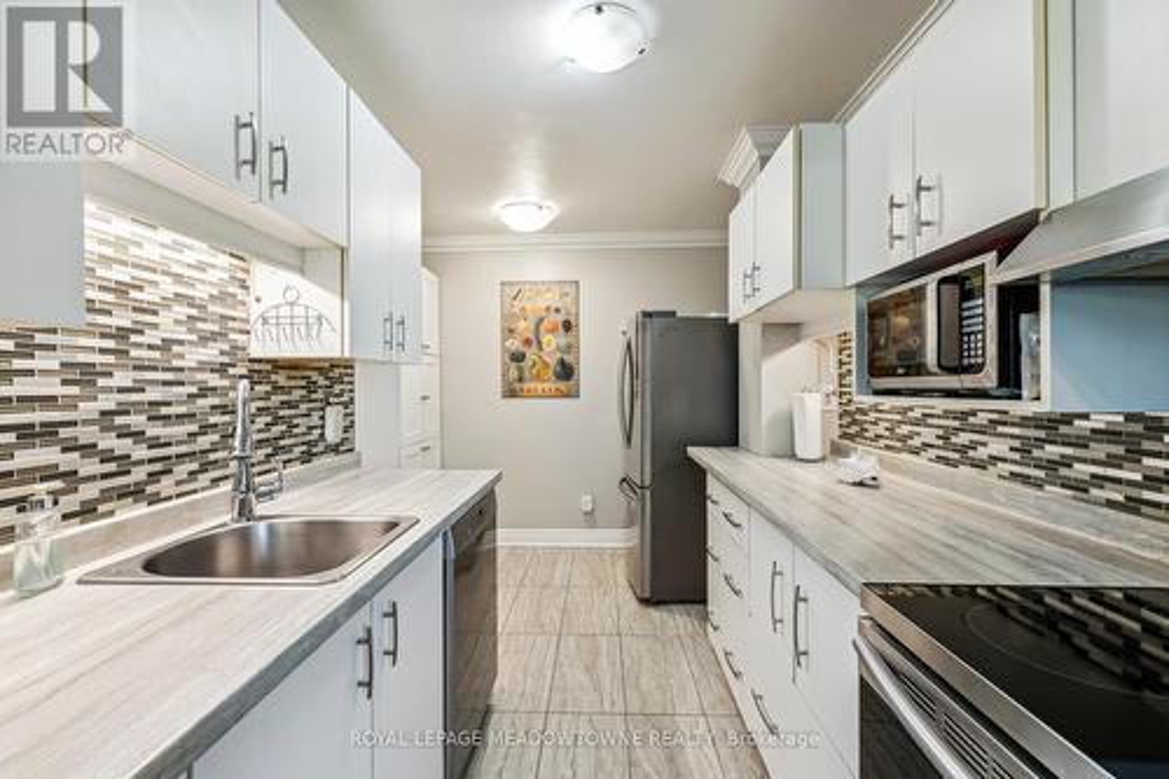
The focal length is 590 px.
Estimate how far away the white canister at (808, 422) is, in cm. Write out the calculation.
Endpoints: (808, 391), (809, 461)
Real span ~ 32.4 cm
Apparent span = sqrt((809 - 808)**2 + (461 - 391)**2) = 70 px
Distance = focal length * real span / apparent span = 590 * 32.4 / 70 = 273.1 cm
